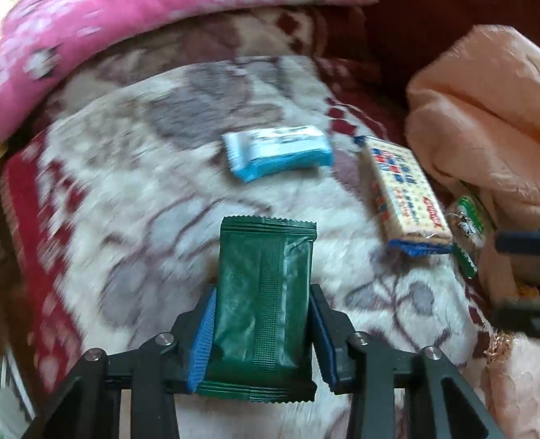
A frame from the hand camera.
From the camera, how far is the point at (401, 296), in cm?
15.6 cm
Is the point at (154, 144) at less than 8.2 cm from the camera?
nope
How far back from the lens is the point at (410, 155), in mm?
216 mm
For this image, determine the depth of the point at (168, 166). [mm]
184 mm
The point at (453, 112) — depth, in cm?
18.9 cm
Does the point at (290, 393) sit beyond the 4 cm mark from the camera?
yep
